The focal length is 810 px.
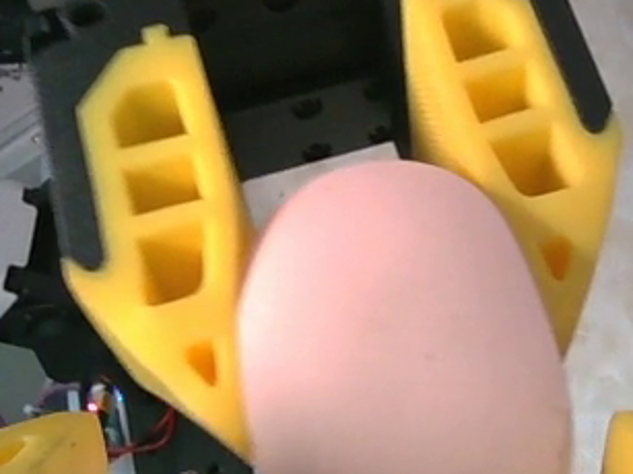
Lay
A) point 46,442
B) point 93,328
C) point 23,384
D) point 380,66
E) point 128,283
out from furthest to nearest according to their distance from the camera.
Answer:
point 23,384 → point 93,328 → point 380,66 → point 128,283 → point 46,442

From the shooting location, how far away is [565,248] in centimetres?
11.5

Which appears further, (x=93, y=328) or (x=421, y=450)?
(x=93, y=328)

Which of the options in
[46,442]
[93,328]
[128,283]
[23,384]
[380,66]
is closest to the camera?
[46,442]

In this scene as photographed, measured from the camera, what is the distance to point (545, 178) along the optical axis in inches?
4.91

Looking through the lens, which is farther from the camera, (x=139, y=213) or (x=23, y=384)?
(x=23, y=384)

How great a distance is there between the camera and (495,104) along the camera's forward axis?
4.99 inches

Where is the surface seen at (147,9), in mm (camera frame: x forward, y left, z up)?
(131, 28, 38)

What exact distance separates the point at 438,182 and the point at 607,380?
12.68 inches

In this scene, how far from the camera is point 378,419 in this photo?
95 millimetres

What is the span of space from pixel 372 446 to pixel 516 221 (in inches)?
1.60

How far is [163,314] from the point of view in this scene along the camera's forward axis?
0.378 feet

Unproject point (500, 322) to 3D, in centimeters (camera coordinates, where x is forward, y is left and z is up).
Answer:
(9.9, -2.2, -1.0)

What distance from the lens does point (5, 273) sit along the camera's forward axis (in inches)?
15.61

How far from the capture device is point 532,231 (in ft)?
0.38

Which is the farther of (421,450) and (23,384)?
(23,384)

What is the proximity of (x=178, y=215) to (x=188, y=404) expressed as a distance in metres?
0.03

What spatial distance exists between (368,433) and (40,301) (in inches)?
13.78

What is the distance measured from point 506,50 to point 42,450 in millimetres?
86

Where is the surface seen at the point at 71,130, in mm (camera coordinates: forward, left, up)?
(124, 37, 16)

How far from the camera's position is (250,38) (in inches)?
6.18

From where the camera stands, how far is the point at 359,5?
0.516ft

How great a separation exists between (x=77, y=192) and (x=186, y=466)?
0.39m
